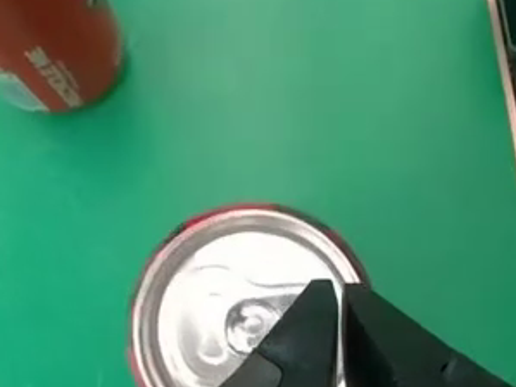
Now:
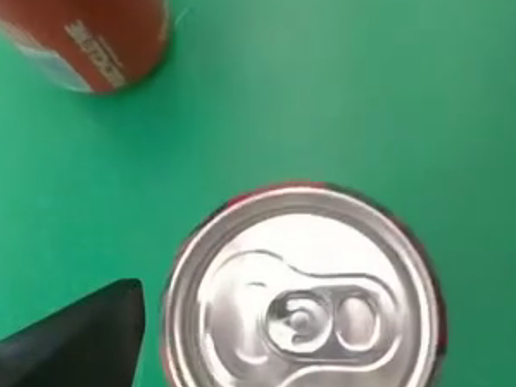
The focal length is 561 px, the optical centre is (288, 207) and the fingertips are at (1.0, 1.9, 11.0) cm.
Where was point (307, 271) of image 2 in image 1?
[259, 282]
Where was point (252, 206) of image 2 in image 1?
[207, 228]
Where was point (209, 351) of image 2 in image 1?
[176, 355]
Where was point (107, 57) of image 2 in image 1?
[65, 80]
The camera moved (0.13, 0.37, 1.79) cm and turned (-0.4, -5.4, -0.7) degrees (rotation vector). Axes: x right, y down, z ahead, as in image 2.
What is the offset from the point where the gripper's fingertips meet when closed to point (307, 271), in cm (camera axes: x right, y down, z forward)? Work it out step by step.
Match in image 1: (259, 282)
Lens distortion: small
Corrected for the turn = (259, 282) rotated by (0.4, 5.4, 0.7) degrees = (311, 278)
Shift in y = 278 − 271 = 7 px, too small to triangulate
Depth by eye ≈ 10.8 cm
Right of the camera = (x − centre x) × depth ÷ focal length = (307 − 288) × 10.8 ÷ 561 = 0.4 cm
Down from the camera = (y − centre y) × depth ÷ focal length = (271 − 207) × 10.8 ÷ 561 = 1.2 cm
Offset = (right, down, depth) − fingertips = (0.4, 1.2, 10.8) − (1.0, 1.9, 11.0) = (-0.6, -0.7, -0.2) cm
Would closing now pinch that exact spot? yes
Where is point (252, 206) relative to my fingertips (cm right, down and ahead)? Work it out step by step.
Match in image 1: (207, 228)
Lens distortion: small, but the shift is too small to rely on once the turn is undone
Depth by eye ≈ 11.1 cm
Right of the camera = (x − centre x) × depth ÷ focal length = (252 − 288) × 11.1 ÷ 561 = -0.7 cm
Down from the camera = (y − centre y) × depth ÷ focal length = (206 − 207) × 11.1 ÷ 561 = 0.0 cm
Offset = (right, down, depth) − fingertips = (-0.7, 0.0, 11.1) − (1.0, 1.9, 11.0) = (-1.7, -1.9, 0.1) cm
Would closing now pinch that exact spot? maybe
